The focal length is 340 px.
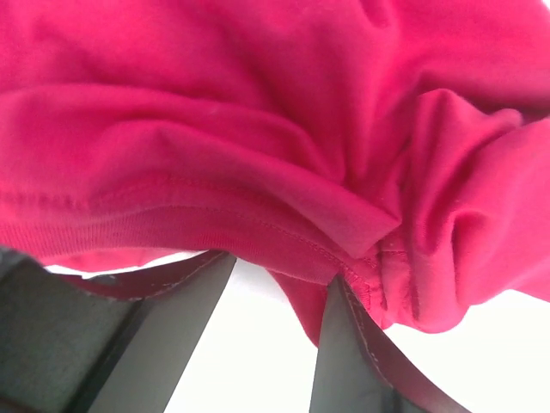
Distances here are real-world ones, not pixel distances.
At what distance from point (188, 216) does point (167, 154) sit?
0.077 feet

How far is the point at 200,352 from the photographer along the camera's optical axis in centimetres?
18.0

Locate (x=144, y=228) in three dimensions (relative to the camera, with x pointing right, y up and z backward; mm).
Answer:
(-46, -6, -119)

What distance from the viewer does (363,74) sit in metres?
0.103

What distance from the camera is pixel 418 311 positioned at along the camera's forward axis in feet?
0.392

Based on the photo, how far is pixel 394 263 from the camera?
0.117 m

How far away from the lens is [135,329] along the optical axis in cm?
6.3

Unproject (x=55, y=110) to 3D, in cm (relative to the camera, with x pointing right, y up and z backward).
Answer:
(-7.0, 3.2, -10.6)

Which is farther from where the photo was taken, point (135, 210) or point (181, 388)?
point (181, 388)

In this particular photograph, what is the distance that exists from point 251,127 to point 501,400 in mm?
214

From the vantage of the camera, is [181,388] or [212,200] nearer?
[212,200]

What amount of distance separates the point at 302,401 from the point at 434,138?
0.179 metres

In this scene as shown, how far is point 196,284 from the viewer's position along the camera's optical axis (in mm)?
93

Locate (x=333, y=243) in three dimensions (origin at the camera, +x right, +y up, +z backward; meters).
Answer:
(0.021, -0.012, -0.121)

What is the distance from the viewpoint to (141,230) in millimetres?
118

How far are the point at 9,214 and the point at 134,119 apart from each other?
51 millimetres

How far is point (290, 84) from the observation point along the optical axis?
0.110m

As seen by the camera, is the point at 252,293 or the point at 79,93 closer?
the point at 79,93

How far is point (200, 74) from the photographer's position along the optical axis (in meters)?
0.112

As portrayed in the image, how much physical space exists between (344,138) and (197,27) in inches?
2.34

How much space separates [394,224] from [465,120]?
38mm
